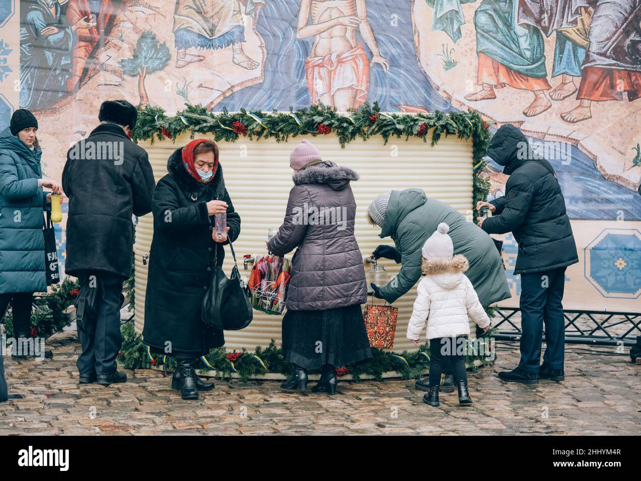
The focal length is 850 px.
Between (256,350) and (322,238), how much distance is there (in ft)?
4.35

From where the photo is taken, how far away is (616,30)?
498 inches

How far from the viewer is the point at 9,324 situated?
8.74 m

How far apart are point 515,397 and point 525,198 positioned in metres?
1.74

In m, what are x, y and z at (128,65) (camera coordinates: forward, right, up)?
(13.07, -2.96, 2.70)

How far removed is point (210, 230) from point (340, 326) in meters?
1.31

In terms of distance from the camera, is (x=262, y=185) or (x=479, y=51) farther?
(x=479, y=51)

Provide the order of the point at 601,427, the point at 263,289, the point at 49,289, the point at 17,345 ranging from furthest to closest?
the point at 49,289
the point at 17,345
the point at 263,289
the point at 601,427

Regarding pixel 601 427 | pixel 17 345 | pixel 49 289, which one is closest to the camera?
pixel 601 427

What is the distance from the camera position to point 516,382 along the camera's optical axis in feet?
24.7

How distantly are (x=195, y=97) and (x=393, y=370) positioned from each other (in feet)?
23.2

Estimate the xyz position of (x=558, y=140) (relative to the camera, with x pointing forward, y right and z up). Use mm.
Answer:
(12676, 3563, 1494)

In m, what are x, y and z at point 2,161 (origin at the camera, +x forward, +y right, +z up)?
(7.75, -2.91, 0.73)

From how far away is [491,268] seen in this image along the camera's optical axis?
7.09m

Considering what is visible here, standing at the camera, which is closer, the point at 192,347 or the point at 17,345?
the point at 192,347

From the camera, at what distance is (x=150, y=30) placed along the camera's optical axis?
13.1 m

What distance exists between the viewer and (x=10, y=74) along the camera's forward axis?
1267 cm

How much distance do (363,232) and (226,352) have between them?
1.62 m

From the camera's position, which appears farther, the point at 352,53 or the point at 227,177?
the point at 352,53

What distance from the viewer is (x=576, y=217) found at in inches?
490

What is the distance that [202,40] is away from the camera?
13.2 metres

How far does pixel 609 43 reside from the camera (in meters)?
12.7

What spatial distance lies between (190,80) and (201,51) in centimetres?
48
